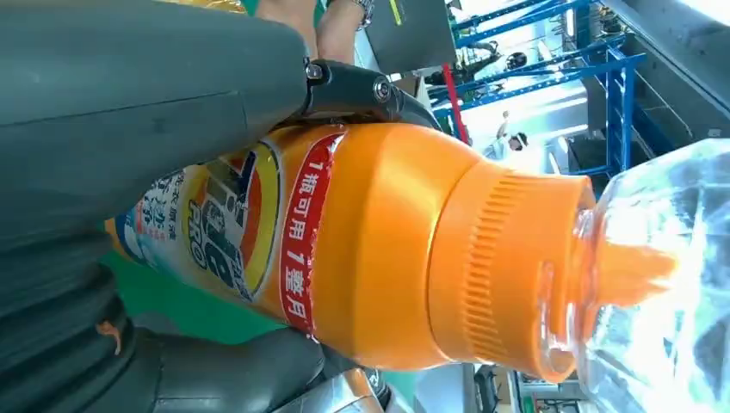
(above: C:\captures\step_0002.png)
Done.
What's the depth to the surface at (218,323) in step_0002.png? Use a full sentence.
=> The camera sees the surface at (218,323) in step_0002.png at a depth of 0.345m.
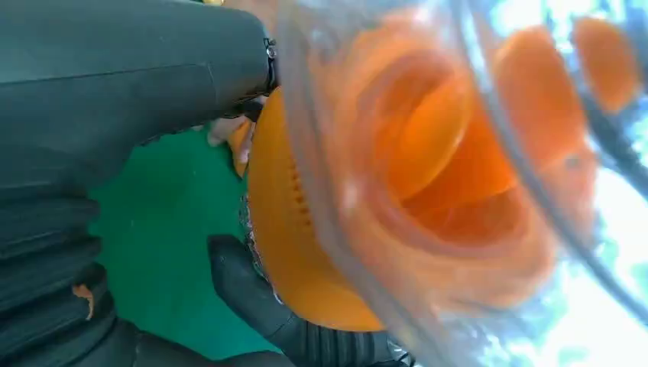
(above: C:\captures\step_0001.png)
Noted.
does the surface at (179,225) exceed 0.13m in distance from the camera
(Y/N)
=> Y
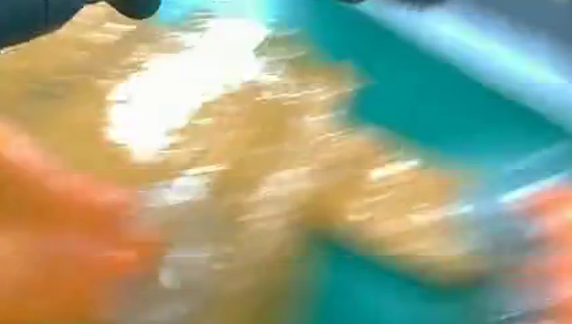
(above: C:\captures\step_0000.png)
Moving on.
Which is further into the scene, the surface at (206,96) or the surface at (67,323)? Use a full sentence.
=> Comparing how far the surface at (206,96) and the surface at (67,323) are from the camera, the farther is the surface at (206,96).
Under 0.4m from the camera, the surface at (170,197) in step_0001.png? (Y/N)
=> Y
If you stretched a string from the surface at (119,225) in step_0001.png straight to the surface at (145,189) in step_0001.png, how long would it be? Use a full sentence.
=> The surface at (119,225) in step_0001.png and the surface at (145,189) in step_0001.png sit about 0.037m from each other.
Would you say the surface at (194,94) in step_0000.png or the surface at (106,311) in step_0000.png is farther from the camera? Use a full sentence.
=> Between the surface at (194,94) in step_0000.png and the surface at (106,311) in step_0000.png, the greater distance from the camera belongs to the surface at (194,94) in step_0000.png.
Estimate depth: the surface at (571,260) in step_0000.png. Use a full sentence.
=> The image puts the surface at (571,260) in step_0000.png at a depth of 0.346m.
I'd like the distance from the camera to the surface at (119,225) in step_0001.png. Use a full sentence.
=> In camera coordinates, the surface at (119,225) in step_0001.png has a depth of 0.250m.
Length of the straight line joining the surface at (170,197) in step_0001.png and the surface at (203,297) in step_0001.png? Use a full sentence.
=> A string stretched from the surface at (170,197) in step_0001.png to the surface at (203,297) in step_0001.png would measure 0.098m.
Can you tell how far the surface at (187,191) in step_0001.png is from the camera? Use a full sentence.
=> The depth of the surface at (187,191) in step_0001.png is 0.313m.
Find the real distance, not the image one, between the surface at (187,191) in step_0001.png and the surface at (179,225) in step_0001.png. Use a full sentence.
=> Taking depth into account, the surface at (187,191) in step_0001.png and the surface at (179,225) in step_0001.png are 0.034m apart.
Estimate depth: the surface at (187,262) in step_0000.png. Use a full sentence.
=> The surface at (187,262) in step_0000.png is at a depth of 0.280m.
